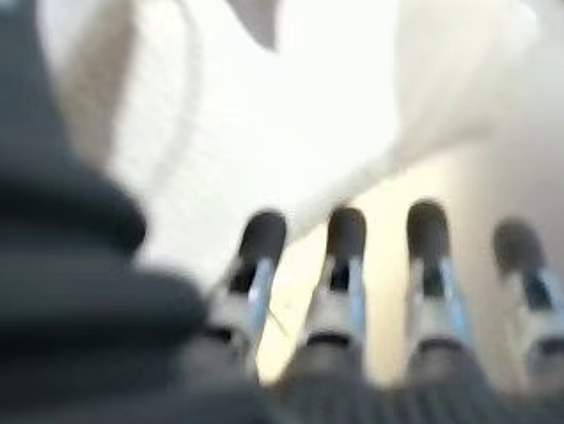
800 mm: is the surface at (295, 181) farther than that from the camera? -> Nope.
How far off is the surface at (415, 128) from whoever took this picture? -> 55.9 cm.
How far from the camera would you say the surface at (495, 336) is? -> 94.0 cm.
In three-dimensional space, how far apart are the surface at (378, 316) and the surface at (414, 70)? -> 39.4 cm.
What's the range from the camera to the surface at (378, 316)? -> 78.6 cm.
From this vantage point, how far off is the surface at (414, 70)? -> 54.0 cm.
